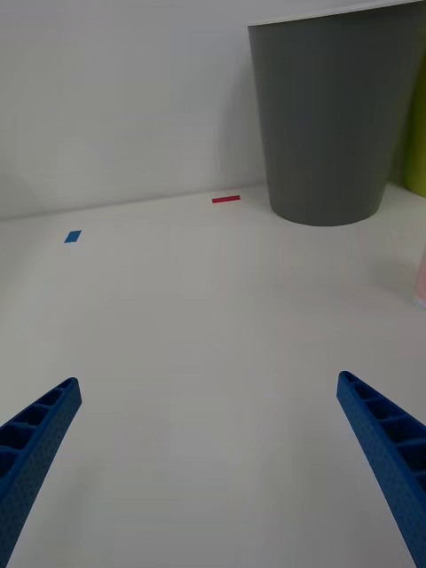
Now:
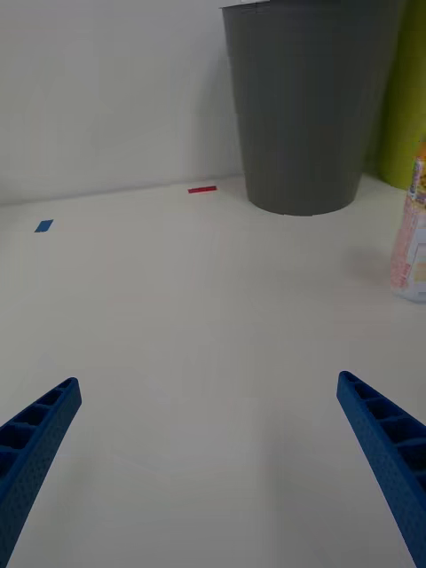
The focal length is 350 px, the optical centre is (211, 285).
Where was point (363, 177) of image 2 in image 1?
[388, 187]
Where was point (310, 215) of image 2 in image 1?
[333, 225]
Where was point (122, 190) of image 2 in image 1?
[147, 199]
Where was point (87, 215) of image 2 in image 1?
[114, 224]
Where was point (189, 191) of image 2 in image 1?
[213, 200]
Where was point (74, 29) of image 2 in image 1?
[106, 48]
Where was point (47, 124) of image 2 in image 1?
[77, 137]
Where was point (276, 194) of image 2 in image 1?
[299, 205]
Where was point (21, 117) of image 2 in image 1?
[54, 131]
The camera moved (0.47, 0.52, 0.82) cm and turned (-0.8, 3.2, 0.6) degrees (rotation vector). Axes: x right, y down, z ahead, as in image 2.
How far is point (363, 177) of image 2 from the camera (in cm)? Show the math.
In image 1: (388, 187)
Lens distortion: small
Without the rotation = (388, 187) rotated by (0.8, -3.2, -0.6) degrees = (364, 183)
Disparity in y = 183 - 177 = 6 px, too small to triangulate
Estimated depth ≈ 54.6 cm
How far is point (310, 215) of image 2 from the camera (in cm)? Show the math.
In image 1: (333, 225)
Lens distortion: small
Without the rotation = (333, 225) rotated by (0.8, -3.2, -0.6) degrees = (311, 220)
Disparity in y = 220 - 215 = 5 px, too small to triangulate
Estimated depth ≈ 45.6 cm
